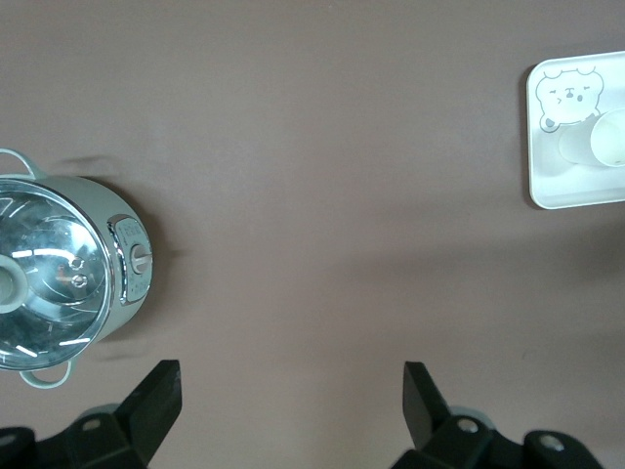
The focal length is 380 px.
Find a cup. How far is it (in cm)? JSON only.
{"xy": [593, 142], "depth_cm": 49.5}
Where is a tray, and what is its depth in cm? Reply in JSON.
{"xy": [573, 88], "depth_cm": 56.5}
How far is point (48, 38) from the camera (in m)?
0.548
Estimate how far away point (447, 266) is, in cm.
60.4
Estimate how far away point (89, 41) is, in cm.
54.9
